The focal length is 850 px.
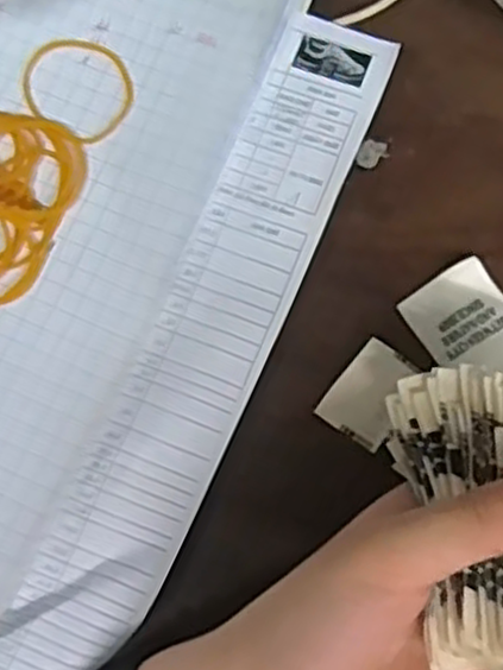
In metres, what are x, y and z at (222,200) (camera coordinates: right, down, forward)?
(-0.010, -0.049, 0.309)

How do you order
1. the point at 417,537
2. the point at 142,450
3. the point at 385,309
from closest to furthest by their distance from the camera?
the point at 417,537 → the point at 142,450 → the point at 385,309

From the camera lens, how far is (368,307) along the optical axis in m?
0.321

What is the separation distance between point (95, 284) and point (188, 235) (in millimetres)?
37

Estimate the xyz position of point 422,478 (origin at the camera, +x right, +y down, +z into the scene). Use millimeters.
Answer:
(51, 43, 254)

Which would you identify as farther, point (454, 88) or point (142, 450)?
point (454, 88)

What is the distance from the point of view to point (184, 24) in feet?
1.043

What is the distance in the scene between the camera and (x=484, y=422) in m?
0.248

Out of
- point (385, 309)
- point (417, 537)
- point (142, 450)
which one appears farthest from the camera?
point (385, 309)

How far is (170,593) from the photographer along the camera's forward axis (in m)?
0.296

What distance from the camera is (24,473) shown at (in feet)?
0.943

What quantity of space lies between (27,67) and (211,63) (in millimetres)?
70

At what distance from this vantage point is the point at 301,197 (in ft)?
1.013

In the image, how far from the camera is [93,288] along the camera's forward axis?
30.3 centimetres

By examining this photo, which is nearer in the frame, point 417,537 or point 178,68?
point 417,537

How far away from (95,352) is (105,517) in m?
0.056

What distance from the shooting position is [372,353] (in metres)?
0.305

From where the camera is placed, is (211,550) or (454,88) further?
(454,88)

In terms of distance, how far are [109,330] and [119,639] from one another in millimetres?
102

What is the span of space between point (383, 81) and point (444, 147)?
4.1 centimetres

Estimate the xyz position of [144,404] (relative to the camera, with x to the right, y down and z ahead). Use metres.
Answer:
(-0.036, 0.024, 0.295)

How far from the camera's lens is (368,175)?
333 millimetres

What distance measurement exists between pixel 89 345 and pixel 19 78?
107 millimetres
